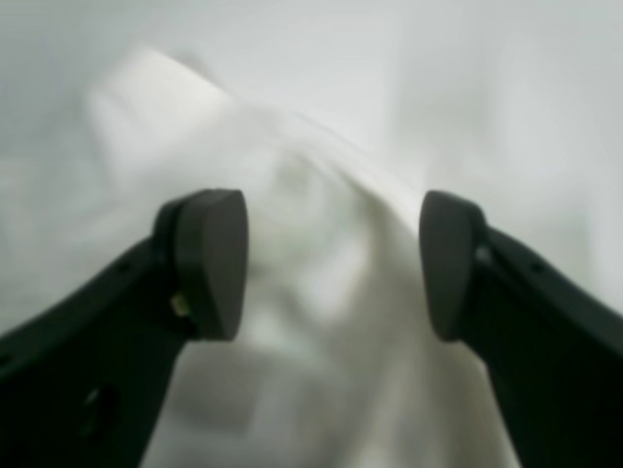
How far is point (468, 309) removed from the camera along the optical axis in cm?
8.0

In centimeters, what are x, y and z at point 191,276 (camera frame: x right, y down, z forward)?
(-2.7, 0.9, 8.1)

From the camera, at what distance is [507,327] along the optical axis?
2.77 inches

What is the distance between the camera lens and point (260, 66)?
0.168 metres

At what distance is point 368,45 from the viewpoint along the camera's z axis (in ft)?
0.506

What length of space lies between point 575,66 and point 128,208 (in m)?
0.198

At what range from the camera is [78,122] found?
0.192 m

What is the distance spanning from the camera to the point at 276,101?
0.161 meters

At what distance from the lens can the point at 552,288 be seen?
0.064 metres

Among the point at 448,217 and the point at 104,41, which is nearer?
the point at 448,217

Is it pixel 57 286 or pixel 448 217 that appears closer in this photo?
pixel 448 217

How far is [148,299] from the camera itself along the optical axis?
77 mm

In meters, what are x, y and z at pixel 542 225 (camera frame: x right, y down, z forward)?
(0.080, -0.003, 0.119)

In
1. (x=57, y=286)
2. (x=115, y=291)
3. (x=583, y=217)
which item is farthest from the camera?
(x=57, y=286)

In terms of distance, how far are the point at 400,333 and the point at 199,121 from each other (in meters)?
0.130

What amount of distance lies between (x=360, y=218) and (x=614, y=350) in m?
0.093

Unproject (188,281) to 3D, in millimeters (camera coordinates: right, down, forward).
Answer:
(-27, 11, 81)

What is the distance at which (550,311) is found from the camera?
0.198 ft

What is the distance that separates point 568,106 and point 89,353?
0.529ft

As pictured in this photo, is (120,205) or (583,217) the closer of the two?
(583,217)

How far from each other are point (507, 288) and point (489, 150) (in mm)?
79

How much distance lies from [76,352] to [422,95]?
0.456 ft

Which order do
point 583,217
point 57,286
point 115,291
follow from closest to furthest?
point 115,291, point 583,217, point 57,286
